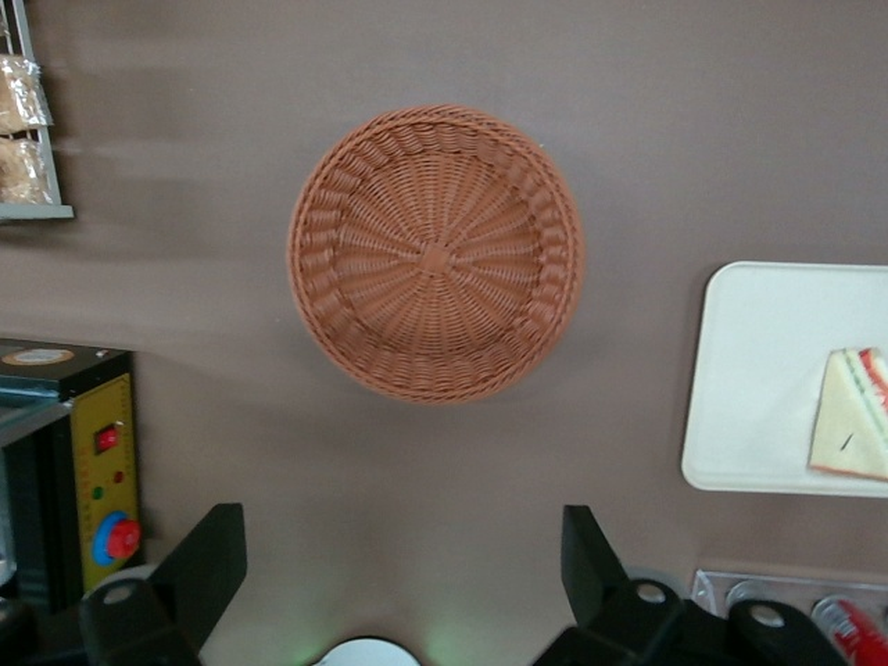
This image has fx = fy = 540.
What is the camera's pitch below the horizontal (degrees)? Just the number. 77
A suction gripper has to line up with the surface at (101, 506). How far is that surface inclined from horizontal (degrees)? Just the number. 90
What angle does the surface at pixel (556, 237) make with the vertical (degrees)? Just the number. 32
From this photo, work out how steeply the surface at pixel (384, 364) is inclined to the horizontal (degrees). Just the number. 51
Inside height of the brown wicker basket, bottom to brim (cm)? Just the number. 4.6
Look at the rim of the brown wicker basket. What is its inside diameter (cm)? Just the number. 27.4
